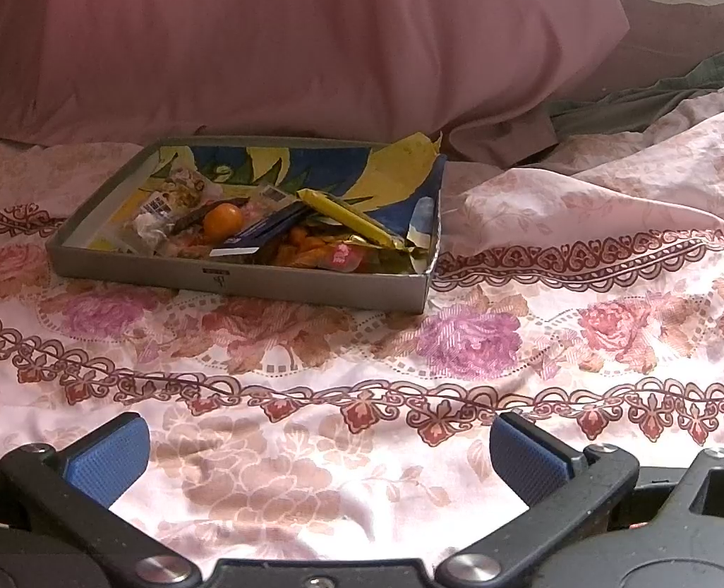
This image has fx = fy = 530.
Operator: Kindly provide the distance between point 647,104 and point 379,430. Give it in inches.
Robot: Approx. 28.5 inches.
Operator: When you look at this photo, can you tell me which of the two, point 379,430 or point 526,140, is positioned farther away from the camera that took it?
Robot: Point 526,140.
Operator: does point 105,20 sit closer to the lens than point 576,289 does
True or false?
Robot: False.
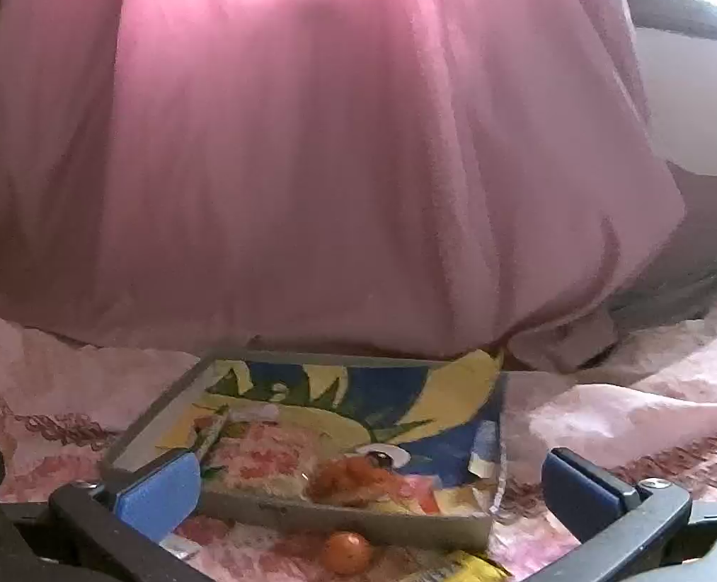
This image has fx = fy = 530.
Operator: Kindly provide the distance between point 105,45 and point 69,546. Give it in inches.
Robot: Approx. 38.8 inches.
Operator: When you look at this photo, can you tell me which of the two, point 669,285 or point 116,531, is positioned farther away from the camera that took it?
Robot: Point 669,285.
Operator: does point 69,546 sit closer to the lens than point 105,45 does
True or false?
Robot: True.
